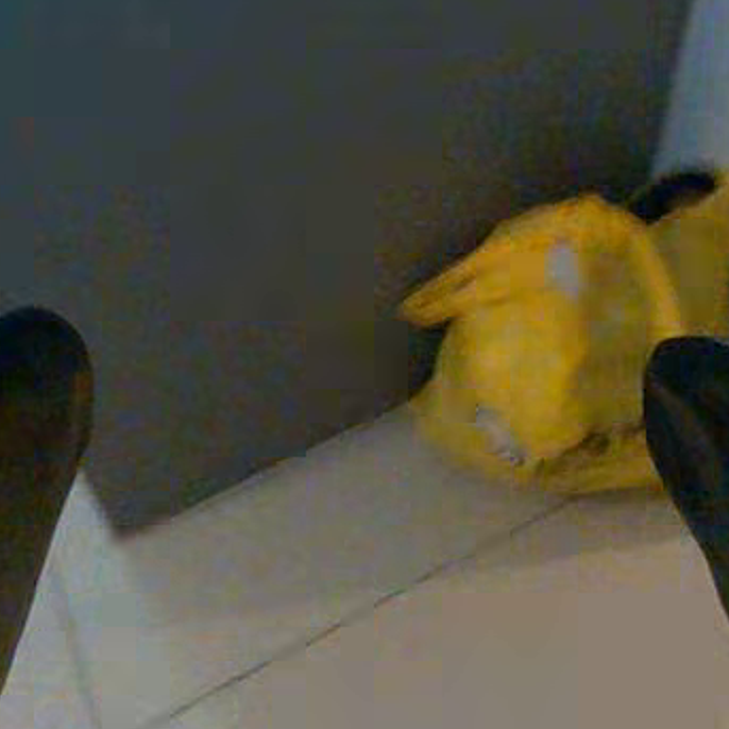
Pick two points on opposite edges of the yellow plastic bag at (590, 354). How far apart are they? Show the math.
Physical size ~ 29.6 cm
Edges: (569, 201), (609, 487)
Size in the image = sqrt((609 - 569)**2 + (487 - 201)**2) = 289 px
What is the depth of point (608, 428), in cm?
83.2
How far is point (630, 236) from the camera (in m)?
0.811
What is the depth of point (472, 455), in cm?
87.9
